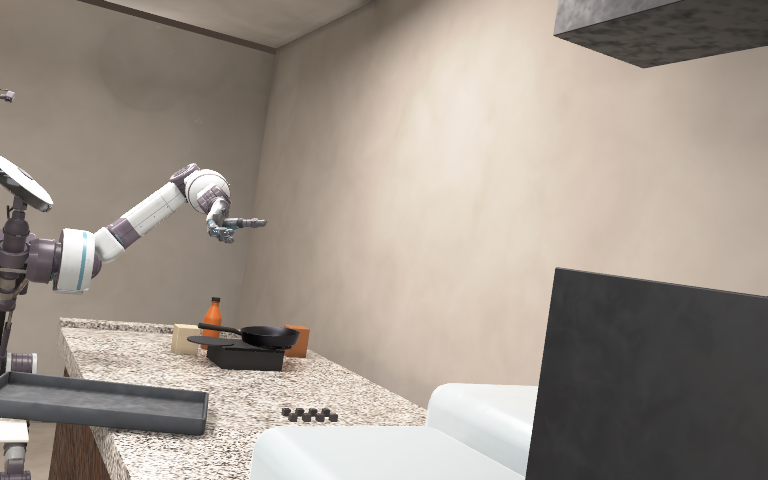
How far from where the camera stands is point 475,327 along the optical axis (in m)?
2.52

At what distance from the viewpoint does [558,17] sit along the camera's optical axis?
1521mm

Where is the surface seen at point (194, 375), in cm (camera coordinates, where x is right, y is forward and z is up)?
(-66.2, 245.3, -47.4)

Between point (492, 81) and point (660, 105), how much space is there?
2.647 ft

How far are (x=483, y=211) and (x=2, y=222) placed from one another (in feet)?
10.59

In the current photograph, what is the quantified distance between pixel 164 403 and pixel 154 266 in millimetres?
2956

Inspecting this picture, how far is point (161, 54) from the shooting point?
4.71 metres

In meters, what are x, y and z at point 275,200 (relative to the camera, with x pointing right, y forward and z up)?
(-0.692, 4.474, 0.252)

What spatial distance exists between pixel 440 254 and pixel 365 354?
27.53 inches

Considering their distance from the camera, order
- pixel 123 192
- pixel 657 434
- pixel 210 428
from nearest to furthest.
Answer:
pixel 657 434 < pixel 210 428 < pixel 123 192

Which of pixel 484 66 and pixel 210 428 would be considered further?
pixel 484 66

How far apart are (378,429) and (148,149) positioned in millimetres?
3731

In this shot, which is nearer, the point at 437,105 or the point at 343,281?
the point at 437,105

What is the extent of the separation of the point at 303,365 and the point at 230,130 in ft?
8.32

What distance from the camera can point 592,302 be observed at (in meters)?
0.70

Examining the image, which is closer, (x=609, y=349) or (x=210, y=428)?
(x=609, y=349)

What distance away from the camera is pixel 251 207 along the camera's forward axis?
5084 millimetres

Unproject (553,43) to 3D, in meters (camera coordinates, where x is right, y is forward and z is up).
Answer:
(0.569, 2.356, 0.660)

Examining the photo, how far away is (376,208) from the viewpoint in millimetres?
3288

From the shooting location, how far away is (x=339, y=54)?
12.770 feet

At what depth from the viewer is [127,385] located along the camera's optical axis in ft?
6.57

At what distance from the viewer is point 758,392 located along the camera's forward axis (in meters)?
0.54

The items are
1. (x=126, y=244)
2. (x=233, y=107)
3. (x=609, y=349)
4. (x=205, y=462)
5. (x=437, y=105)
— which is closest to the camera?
(x=609, y=349)
